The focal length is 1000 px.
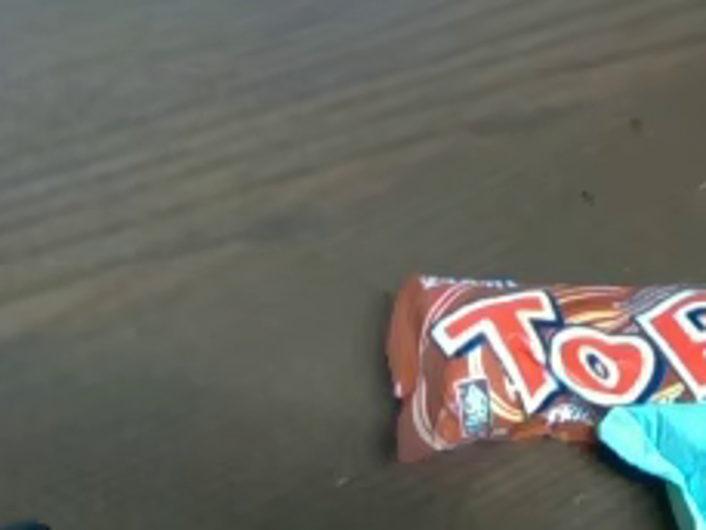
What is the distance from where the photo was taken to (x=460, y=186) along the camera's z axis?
1.035 feet

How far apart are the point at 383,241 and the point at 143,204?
7.7 centimetres

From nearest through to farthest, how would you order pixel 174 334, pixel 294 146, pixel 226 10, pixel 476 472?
pixel 476 472
pixel 174 334
pixel 294 146
pixel 226 10

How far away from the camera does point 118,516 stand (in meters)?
0.258

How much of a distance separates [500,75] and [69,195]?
0.146 metres

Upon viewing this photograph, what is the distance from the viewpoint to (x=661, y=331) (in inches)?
9.89

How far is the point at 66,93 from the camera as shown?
0.364 meters

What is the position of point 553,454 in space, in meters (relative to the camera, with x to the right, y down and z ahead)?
(0.051, 0.048, 0.252)

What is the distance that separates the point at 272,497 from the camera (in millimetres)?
256

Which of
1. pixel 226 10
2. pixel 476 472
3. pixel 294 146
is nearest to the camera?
pixel 476 472

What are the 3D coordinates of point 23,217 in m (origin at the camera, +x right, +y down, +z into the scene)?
(-0.098, -0.015, 0.327)

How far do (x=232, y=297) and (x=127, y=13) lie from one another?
147 mm

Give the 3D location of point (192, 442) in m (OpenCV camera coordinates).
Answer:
(-0.039, 0.045, 0.268)

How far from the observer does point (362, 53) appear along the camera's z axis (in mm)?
363

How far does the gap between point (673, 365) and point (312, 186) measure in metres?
0.130

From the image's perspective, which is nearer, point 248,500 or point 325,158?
point 248,500

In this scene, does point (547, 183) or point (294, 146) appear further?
point (294, 146)

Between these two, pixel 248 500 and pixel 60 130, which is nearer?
pixel 248 500

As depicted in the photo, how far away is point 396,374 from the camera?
0.879ft

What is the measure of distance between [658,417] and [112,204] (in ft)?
0.605

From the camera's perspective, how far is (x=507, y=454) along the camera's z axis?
254 mm

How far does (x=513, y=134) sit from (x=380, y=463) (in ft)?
0.412

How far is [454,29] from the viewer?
1.205 ft
